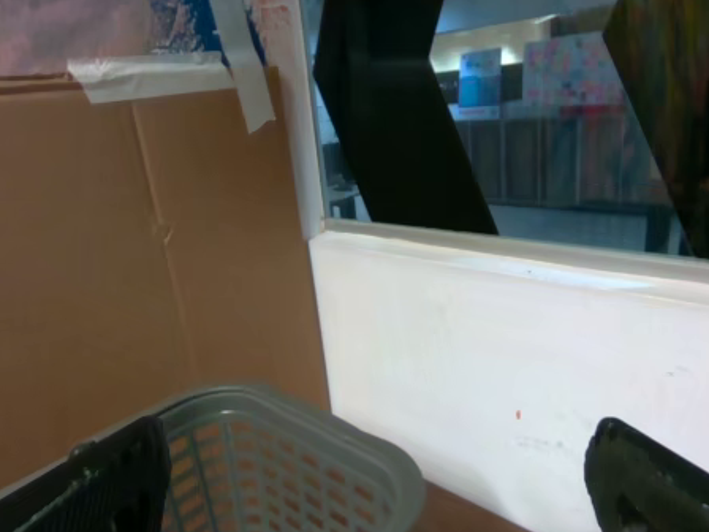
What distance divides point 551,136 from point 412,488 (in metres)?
0.375

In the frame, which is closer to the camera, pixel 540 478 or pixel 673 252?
pixel 673 252

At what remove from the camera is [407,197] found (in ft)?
2.267

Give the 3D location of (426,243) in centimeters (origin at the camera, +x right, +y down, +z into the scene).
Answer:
(9.3, -3.0, 65.9)

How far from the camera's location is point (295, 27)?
2.375 ft

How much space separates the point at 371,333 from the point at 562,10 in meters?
0.474

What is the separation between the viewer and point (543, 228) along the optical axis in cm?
56.8

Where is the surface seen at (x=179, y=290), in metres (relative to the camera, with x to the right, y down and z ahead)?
(-0.218, 0.031, 0.650)

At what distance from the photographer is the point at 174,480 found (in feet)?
1.713

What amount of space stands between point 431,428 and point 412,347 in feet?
0.407

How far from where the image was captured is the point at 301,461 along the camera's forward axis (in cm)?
48.2

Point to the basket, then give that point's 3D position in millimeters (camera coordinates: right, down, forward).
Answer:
(291, 471), at (-60, 197, 497)

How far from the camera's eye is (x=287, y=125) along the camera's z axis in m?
0.732

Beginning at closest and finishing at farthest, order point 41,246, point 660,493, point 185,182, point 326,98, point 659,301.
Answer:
point 660,493
point 659,301
point 41,246
point 185,182
point 326,98

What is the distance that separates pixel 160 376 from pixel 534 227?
0.485 meters

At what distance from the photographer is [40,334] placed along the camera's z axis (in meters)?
0.543

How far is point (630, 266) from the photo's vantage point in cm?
49.0

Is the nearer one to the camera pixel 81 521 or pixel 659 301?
pixel 81 521
